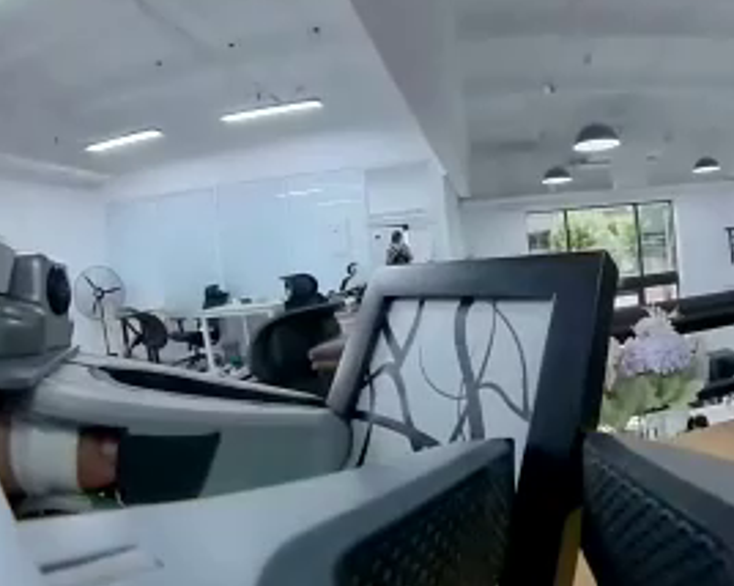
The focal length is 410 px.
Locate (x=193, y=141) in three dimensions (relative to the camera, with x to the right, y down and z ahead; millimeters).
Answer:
(-2700, -2138, 6324)

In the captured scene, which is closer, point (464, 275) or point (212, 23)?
point (464, 275)

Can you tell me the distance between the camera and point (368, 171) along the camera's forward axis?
5.76 m

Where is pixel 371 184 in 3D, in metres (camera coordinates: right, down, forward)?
(0.011, -1.476, 5.812)

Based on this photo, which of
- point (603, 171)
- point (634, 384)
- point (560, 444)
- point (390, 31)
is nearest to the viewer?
point (560, 444)

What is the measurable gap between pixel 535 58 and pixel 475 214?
3068 millimetres

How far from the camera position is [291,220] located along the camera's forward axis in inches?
237.53

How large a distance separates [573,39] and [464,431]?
5.24 metres

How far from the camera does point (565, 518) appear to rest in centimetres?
9.9

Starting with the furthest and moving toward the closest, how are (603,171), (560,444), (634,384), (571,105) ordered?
(603,171)
(571,105)
(634,384)
(560,444)

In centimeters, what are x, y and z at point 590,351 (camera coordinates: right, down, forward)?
(6.1, 1.8, 10.5)

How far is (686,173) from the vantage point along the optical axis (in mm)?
5717

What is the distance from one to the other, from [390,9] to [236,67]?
4356 mm

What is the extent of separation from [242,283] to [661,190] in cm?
709.8

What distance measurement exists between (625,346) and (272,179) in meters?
6.05

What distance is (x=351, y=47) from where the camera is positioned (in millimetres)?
4716

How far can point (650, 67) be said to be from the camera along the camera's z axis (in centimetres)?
412.3

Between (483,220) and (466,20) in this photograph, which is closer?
(466,20)

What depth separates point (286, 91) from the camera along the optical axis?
19.093 ft

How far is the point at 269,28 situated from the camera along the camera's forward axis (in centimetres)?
430.8

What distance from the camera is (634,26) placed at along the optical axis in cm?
334.7

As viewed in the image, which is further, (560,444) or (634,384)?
(634,384)

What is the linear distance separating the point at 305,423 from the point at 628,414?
53.5 centimetres
